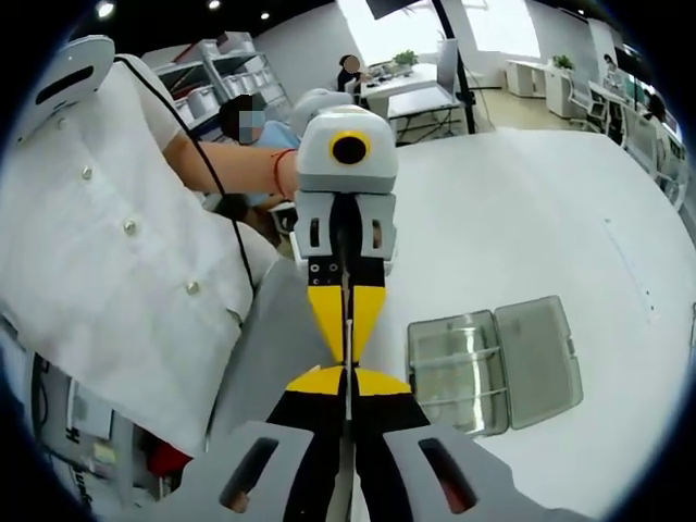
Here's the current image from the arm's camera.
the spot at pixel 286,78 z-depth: 252.4 cm
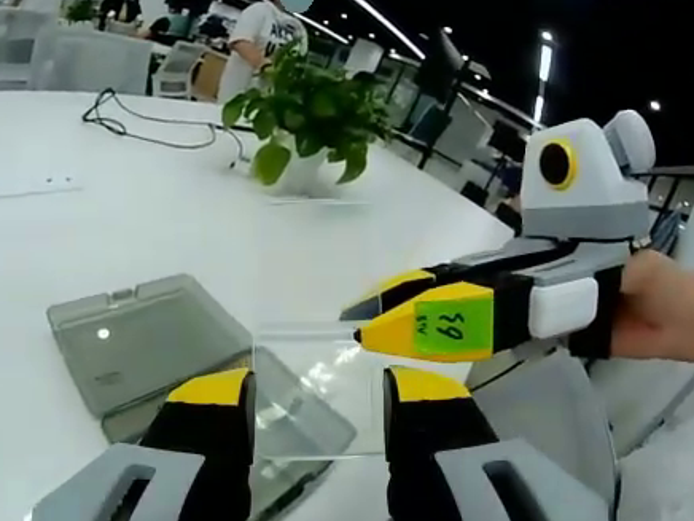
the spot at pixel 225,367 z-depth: 25.2 cm
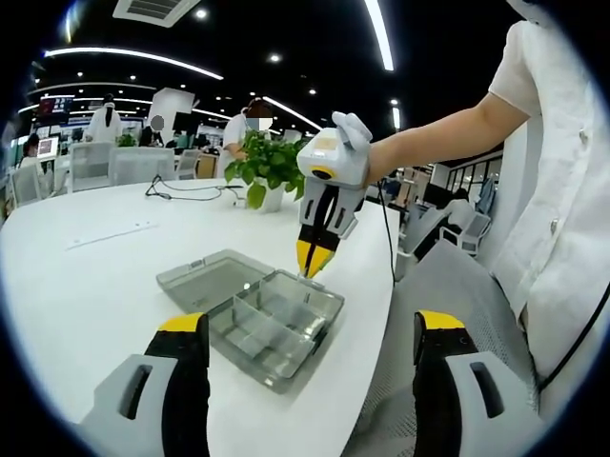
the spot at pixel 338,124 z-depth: 19.4 cm
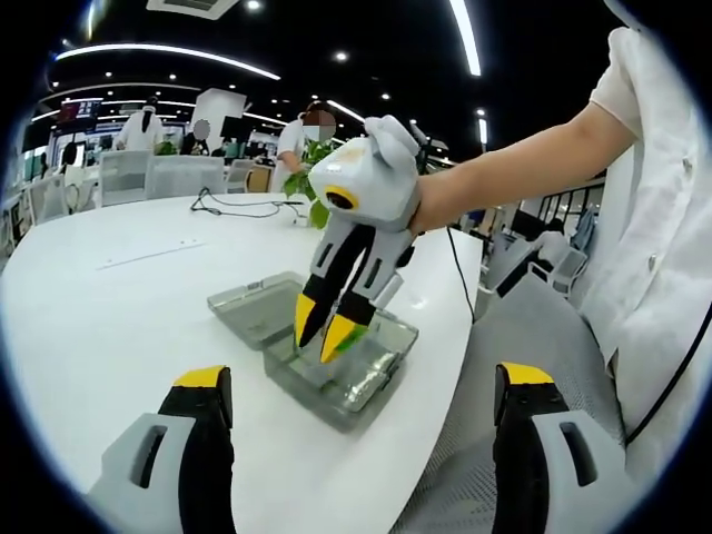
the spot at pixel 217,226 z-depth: 57.8 cm
